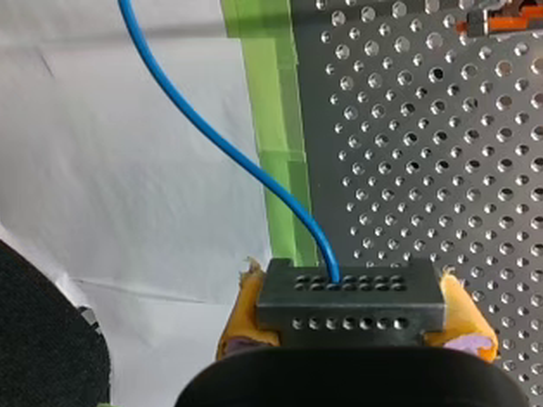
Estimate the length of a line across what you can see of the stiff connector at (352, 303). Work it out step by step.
Physical size ~ 4.1 cm
Edges: (256, 303), (443, 303)
Size in the image = 443 - 256 = 187 px
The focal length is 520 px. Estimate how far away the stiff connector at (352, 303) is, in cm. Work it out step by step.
Depth = focal length * physical size / size in the image = 520 * 4.1 / 187 = 11.4 cm
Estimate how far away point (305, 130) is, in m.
0.375
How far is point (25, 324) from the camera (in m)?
0.561
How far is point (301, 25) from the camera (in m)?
0.343
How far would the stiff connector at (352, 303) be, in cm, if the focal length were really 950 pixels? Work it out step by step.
Depth = focal length * physical size / size in the image = 950 * 4.1 / 187 = 20.8 cm
